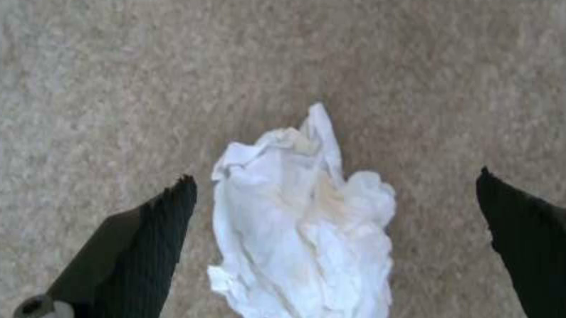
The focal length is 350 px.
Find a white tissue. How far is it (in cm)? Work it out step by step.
Pixel: (303, 241)
Edge pixels: (219, 246), (389, 254)
Size in the image = √((389 - 219)² + (254 - 246)²) = 170 px
Real size ≈ 6.3 cm
Distance = focal length × real size / size in the image = 350 × 6.3 / 170 = 13.0 cm
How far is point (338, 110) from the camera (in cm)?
13.5
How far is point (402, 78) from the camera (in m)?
0.131
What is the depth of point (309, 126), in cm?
13.4
